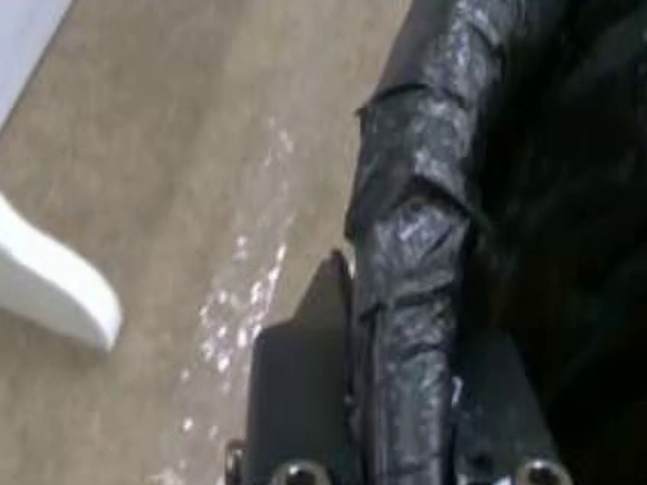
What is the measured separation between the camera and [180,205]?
2.001ft

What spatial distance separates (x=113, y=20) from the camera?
0.692 meters

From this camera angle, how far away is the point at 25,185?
0.583 metres

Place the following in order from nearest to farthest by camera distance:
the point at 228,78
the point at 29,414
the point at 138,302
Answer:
the point at 29,414
the point at 138,302
the point at 228,78

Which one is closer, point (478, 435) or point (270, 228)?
point (478, 435)

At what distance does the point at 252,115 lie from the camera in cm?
67.7

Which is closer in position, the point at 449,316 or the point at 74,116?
the point at 449,316

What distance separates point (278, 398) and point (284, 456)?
1.0cm

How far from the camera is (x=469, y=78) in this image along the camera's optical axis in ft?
0.367

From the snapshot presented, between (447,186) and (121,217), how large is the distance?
0.518 metres

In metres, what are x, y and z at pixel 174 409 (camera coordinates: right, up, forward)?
(-0.105, -0.089, 0.523)

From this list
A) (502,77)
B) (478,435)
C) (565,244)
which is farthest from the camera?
(565,244)

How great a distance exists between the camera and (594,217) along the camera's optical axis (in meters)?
0.175

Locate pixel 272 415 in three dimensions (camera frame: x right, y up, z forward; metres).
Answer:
(-0.007, -0.018, 0.104)

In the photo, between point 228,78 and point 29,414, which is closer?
point 29,414

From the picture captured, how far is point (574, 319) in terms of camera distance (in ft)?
0.640

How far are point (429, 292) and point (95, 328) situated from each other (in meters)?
0.452

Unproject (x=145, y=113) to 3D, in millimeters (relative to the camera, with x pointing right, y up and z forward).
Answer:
(-153, 83, 647)

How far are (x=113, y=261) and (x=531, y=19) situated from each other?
48.3 cm

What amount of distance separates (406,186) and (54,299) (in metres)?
0.451

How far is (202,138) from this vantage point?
64.9 cm

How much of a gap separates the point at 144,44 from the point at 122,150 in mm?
100

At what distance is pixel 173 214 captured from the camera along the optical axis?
23.74 inches
